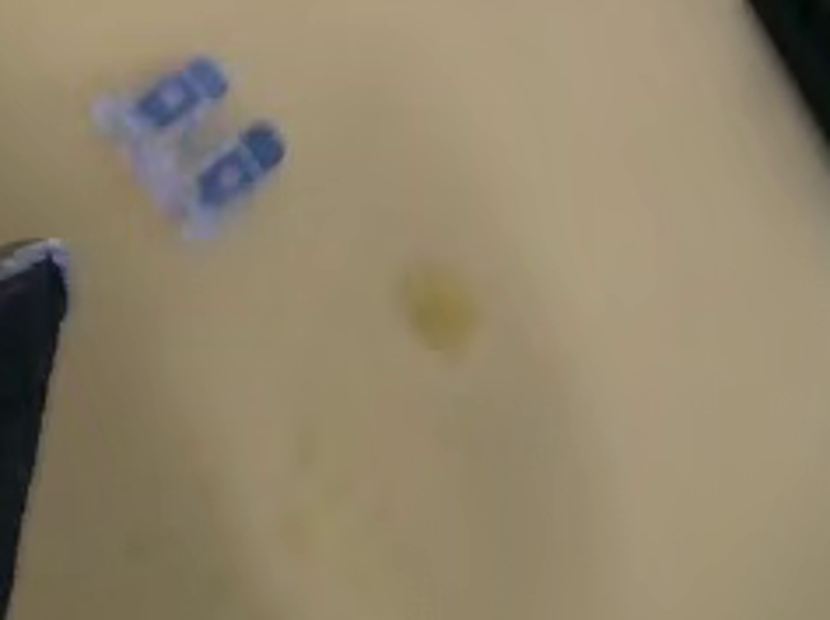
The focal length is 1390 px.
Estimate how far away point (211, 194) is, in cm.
14.2
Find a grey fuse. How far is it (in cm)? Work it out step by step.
Position in the image: (197, 138)
Edge pixels: (144, 86), (244, 199)
Size in pixels = √((244 - 144)² + (199 - 86)²) = 151 px
True size ≈ 1.5 cm
Depth = focal length · true size / size in pixels = 1390 · 1.5 / 151 = 13.8 cm
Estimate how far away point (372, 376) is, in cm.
14.7
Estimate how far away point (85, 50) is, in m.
0.138
